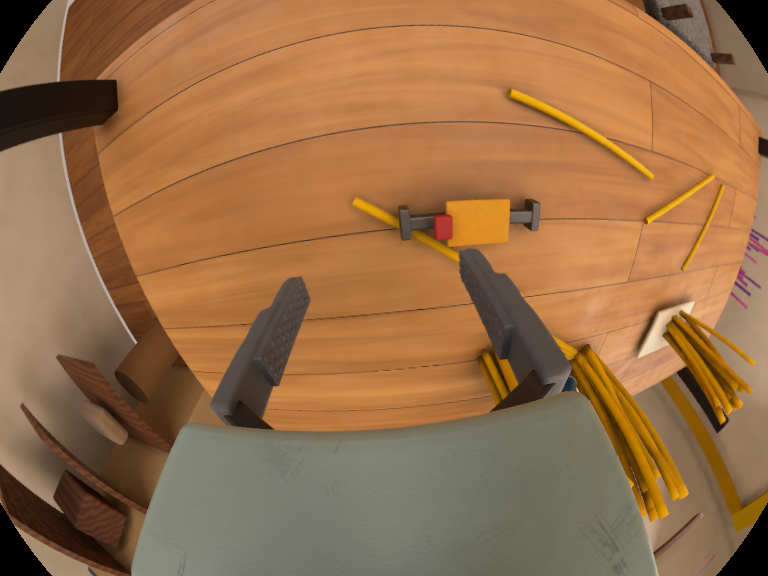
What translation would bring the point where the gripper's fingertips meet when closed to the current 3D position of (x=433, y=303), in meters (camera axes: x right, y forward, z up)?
(0.059, 0.167, -0.024)

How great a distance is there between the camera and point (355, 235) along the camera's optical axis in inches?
10.20

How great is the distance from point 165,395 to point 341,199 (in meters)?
1.930

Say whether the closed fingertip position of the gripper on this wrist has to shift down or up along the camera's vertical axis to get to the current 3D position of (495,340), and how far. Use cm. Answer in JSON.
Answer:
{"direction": "down", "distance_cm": 2.4}

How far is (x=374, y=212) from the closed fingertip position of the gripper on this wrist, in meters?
0.124

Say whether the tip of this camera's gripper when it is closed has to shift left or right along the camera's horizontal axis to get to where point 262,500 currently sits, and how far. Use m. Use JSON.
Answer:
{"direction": "left", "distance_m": 0.017}

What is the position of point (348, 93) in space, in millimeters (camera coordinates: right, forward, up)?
(-31, 188, 171)

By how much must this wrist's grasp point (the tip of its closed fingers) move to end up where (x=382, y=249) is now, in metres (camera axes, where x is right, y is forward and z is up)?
(0.000, 0.132, 0.033)

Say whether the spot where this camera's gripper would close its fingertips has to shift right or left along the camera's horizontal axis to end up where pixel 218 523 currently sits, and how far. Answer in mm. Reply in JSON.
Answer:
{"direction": "left", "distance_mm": 25}

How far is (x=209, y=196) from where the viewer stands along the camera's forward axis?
23.1 centimetres

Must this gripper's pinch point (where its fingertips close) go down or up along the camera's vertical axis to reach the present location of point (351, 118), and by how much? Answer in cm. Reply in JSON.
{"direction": "up", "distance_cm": 14.4}

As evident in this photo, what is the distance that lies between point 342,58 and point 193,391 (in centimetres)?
184.7

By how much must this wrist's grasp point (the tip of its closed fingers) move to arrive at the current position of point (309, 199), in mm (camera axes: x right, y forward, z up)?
(-70, 104, 79)

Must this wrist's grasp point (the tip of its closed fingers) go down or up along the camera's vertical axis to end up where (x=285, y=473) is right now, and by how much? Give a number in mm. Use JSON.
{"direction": "down", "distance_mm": 36}

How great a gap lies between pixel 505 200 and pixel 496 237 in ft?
0.116

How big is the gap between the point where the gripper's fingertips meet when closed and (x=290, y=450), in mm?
104

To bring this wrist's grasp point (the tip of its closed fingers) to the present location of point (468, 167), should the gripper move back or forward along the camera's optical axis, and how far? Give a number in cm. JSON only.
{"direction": "forward", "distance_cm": 8.8}

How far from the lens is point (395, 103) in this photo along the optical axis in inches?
7.62

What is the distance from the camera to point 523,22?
0.137 metres

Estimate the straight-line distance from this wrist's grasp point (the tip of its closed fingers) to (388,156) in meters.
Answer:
0.141
